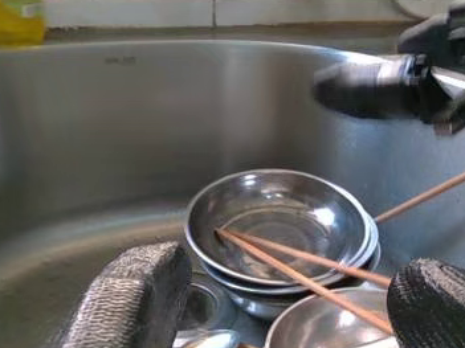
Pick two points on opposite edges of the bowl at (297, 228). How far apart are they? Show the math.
True size ≈ 16.8 cm
Edge pixels: (186, 228), (370, 228)
Size in the image = 370 - 186 = 184 px
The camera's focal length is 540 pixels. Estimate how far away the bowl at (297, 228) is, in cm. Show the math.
Distance from the camera = focal length * true size / size in the image = 540 * 16.8 / 184 = 49.3 cm
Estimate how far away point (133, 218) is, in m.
0.585
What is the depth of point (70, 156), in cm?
53.6
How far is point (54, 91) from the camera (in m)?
0.506
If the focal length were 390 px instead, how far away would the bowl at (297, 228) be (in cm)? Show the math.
Distance from the camera = focal length * true size / size in the image = 390 * 16.8 / 184 = 35.6 cm
